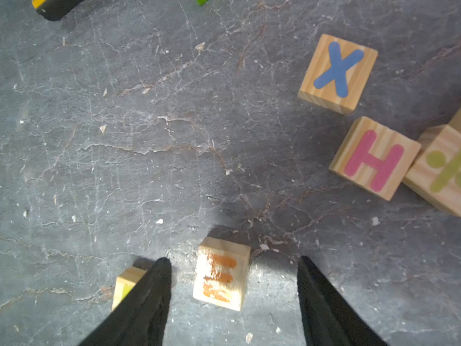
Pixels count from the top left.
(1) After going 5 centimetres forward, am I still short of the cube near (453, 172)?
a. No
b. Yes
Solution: a.
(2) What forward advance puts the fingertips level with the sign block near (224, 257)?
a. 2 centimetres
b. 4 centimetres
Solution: a.
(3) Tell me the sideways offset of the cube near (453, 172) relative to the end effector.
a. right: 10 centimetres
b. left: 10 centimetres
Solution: a.
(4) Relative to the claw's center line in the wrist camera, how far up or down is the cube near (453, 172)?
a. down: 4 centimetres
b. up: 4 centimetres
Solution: b.
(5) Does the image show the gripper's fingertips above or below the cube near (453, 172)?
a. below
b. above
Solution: a.
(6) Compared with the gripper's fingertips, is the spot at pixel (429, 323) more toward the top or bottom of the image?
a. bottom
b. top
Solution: a.
